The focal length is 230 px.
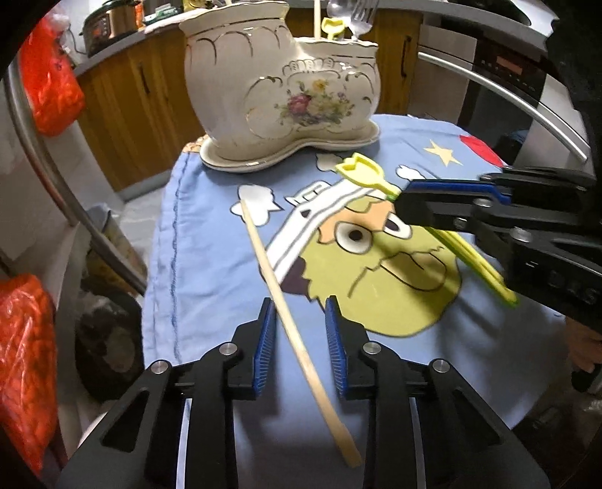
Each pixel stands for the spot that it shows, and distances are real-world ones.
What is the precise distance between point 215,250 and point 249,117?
9.9cm

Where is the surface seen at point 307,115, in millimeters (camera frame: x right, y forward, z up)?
(5, 173, 112)

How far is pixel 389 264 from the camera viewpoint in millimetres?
145

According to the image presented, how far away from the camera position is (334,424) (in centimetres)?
8.9

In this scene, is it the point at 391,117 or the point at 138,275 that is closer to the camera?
the point at 391,117

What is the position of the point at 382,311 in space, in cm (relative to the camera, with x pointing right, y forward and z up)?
(4.7, 12.7, -3.7)

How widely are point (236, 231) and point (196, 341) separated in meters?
0.083

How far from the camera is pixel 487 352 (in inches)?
4.02

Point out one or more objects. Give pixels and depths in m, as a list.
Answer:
- chopstick [278, 296]: 0.132 m

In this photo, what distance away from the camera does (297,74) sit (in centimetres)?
13.7

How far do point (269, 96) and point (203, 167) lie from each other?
0.333ft

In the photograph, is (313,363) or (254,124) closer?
(313,363)

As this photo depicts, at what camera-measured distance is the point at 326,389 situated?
0.331 feet

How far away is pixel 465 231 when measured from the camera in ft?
0.264

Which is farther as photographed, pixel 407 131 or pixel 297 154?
pixel 407 131

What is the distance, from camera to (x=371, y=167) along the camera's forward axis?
13.0 cm

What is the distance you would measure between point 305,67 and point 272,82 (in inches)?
1.28

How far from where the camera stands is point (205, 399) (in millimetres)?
53
